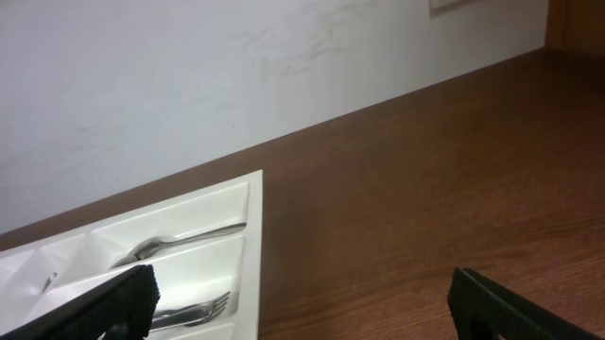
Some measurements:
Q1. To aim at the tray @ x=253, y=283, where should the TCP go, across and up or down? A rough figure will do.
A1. 4 cm to the left, then 13 cm down

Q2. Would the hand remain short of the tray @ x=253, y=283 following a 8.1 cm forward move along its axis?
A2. yes

